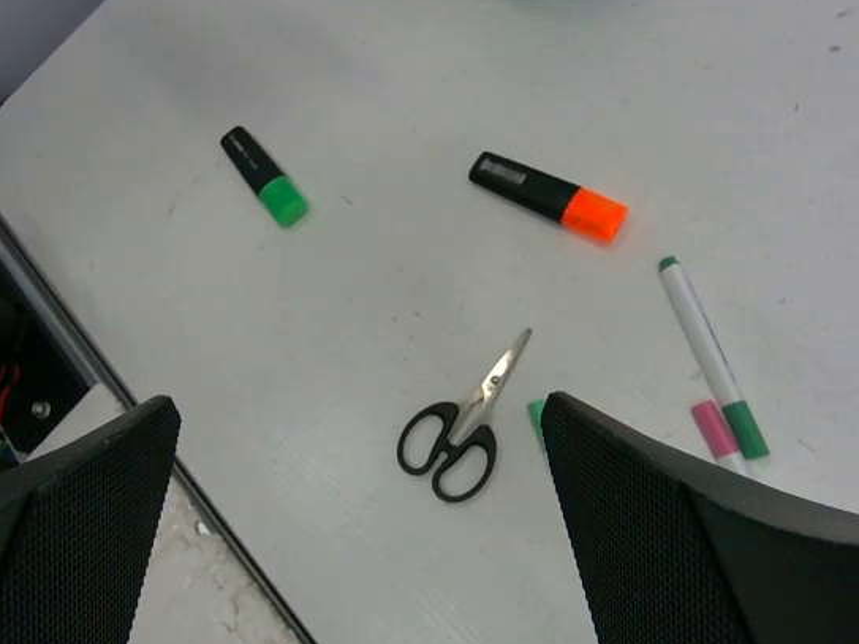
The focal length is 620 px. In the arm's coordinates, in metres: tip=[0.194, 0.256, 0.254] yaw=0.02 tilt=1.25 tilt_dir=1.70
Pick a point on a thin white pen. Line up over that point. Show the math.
Thin white pen: at (711, 350)
Spot straight below the gripper: (493, 485)
Error right in the image ≈ 0.129 m
Error up in the image ≈ 0.069 m
Image right, in the arm's axes = (cos(yaw), sin(yaw)) = (cos(0.02), sin(0.02)) = (1.000, 0.020)
Image up, in the arm's axes = (-sin(yaw), cos(yaw)) = (-0.020, 1.000)
Move = error right × image right + error up × image up = 0.129 × (1.000, 0.020) + 0.069 × (-0.020, 1.000) = (0.128, 0.072) m
Target = tip + move = (0.194, 0.256) + (0.128, 0.072) = (0.322, 0.328) m
Length of the move = √(0.128² + 0.072²) = 0.147 m
Lined up to begin with (within 0.02 m)? 0.147 ≥ 0.02, so no
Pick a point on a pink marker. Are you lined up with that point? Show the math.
Pink marker: at (714, 429)
Spot straight below the gripper: (493, 485)
Error right in the image ≈ 0.123 m
Error up in the image ≈ 0.025 m
Image right, in the arm's axes = (cos(yaw), sin(yaw)) = (cos(0.02), sin(0.02)) = (1.000, 0.020)
Image up, in the arm's axes = (-sin(yaw), cos(yaw)) = (-0.020, 1.000)
Move = error right × image right + error up × image up = 0.123 × (1.000, 0.020) + 0.025 × (-0.020, 1.000) = (0.122, 0.027) m
Target = tip + move = (0.194, 0.256) + (0.122, 0.027) = (0.316, 0.283) m
Length of the move = √(0.122² + 0.027²) = 0.125 m
Lined up (within 0.02 m)? 0.125 ≥ 0.02, so no
